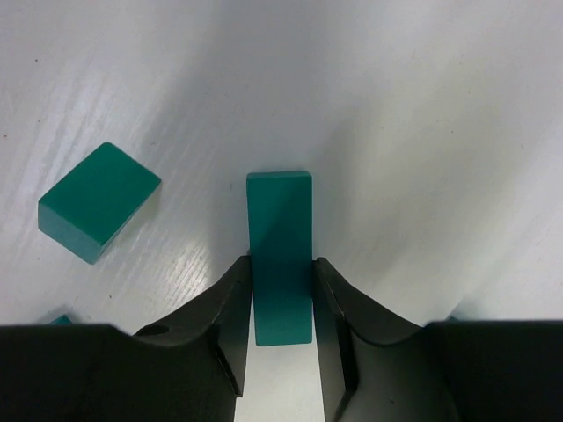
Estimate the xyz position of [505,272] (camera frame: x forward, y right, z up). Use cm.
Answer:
(16.7, 10.6, -2.8)

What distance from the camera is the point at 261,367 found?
0.168m

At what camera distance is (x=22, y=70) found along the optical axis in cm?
12.1

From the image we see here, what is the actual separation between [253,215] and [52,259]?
0.285 ft

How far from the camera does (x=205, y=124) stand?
133 millimetres

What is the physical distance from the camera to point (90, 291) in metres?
0.148

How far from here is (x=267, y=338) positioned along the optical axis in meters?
0.152

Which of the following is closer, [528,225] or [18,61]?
[18,61]

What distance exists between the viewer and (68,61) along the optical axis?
122 millimetres

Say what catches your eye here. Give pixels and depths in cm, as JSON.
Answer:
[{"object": "teal-green bar block", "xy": [280, 220], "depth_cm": 13.6}, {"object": "cube-like teal block", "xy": [98, 200], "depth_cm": 12.3}]

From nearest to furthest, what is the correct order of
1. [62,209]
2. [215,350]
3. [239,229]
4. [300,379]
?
1. [215,350]
2. [62,209]
3. [239,229]
4. [300,379]

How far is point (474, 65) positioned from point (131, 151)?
13.9 cm

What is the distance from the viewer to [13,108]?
0.125 m

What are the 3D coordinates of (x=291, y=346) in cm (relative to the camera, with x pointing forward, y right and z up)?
(16.7, 0.2, -6.3)

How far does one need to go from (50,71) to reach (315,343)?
0.156m

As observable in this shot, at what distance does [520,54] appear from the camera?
137 mm

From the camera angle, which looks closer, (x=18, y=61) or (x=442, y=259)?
(x=18, y=61)

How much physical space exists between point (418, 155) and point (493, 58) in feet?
0.154
